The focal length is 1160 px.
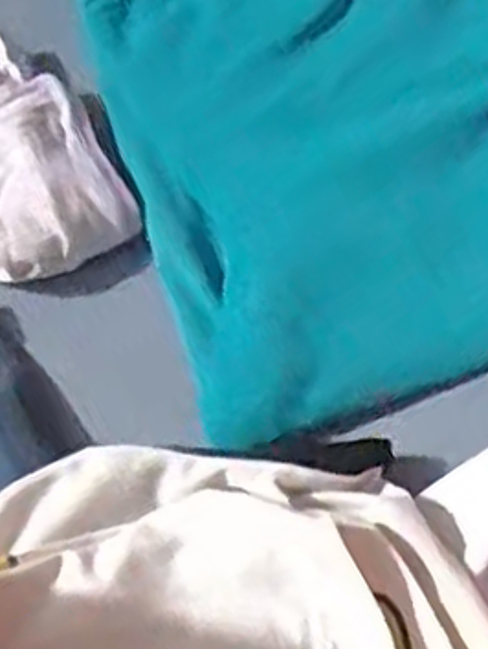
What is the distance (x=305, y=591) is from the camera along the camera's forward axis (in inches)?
16.74

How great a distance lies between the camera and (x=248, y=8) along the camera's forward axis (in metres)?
0.585

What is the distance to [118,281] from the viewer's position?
55.9 centimetres

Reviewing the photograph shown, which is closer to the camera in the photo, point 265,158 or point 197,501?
point 197,501

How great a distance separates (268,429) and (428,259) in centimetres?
10.7

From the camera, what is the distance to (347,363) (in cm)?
51.0

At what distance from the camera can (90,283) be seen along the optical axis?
56.2 cm

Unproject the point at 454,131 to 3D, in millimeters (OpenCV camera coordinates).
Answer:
(98, -90, 541)

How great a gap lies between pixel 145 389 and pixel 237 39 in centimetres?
17.7

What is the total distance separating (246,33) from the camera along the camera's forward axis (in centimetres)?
57.8

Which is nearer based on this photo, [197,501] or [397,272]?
[197,501]

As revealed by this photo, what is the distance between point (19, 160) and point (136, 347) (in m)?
0.099

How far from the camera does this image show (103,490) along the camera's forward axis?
0.456 m

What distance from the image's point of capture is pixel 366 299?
1.708 feet

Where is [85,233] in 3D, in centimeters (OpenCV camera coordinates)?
(-7.1, -4.1, 54.0)

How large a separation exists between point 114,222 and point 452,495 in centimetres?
19.9

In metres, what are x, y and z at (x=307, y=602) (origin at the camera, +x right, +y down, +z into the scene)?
(0.023, 0.103, 0.423)

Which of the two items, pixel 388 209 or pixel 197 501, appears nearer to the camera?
pixel 197 501

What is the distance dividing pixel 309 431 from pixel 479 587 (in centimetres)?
10.2

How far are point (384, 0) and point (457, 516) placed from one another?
25.5 centimetres

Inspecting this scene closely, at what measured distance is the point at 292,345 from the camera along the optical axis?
514 mm
